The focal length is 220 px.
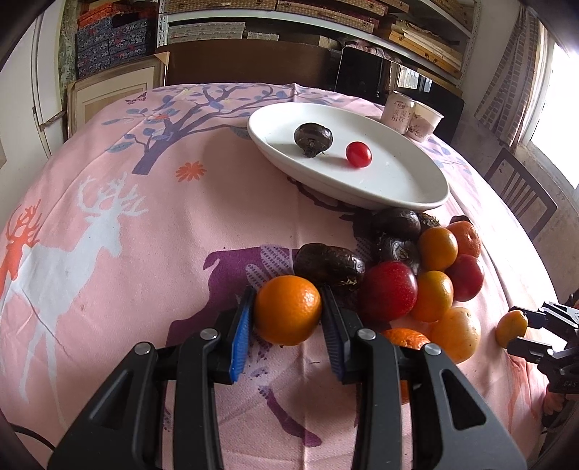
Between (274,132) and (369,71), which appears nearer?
(274,132)

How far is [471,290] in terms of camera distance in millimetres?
134

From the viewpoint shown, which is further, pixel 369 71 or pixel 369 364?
pixel 369 71

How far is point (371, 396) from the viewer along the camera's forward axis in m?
0.05

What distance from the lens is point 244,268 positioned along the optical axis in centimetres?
14.6

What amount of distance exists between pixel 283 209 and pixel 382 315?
0.12 meters

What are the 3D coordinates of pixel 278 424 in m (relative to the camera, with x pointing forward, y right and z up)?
(0.085, -0.004, -0.097)

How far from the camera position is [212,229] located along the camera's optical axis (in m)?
0.16

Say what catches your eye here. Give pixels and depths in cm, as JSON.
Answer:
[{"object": "can", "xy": [397, 112], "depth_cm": 36.8}, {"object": "white plate", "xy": [394, 188], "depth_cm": 22.9}, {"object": "cherry tomato", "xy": [358, 154], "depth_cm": 22.9}, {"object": "pink tablecloth", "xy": [144, 223], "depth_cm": 15.4}, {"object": "dark wrinkled fruit", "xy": [328, 263], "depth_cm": 12.0}, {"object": "red plum", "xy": [387, 291], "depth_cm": 11.5}]

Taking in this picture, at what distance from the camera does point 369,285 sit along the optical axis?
4.80 inches

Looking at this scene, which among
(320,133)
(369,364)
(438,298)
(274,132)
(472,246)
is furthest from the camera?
(274,132)

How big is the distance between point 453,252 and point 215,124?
0.32 m

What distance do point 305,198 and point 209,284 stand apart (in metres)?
0.12

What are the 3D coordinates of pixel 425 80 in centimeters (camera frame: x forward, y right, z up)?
(145.6, 136.4, 155.3)

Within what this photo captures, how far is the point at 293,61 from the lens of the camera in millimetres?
858

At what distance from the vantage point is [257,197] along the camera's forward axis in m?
0.19

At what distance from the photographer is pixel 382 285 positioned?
0.384 feet

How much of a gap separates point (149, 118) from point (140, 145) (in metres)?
0.12
